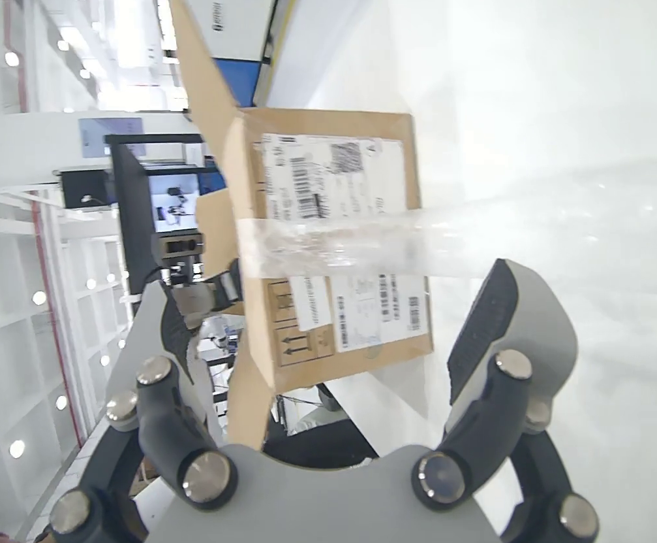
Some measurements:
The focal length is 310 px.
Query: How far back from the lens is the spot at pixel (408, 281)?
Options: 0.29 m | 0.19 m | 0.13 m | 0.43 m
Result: 0.29 m
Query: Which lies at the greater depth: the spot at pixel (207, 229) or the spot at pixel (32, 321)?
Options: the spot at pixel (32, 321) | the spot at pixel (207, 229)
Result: the spot at pixel (32, 321)
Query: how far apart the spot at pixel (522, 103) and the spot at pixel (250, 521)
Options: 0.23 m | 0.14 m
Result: 0.23 m
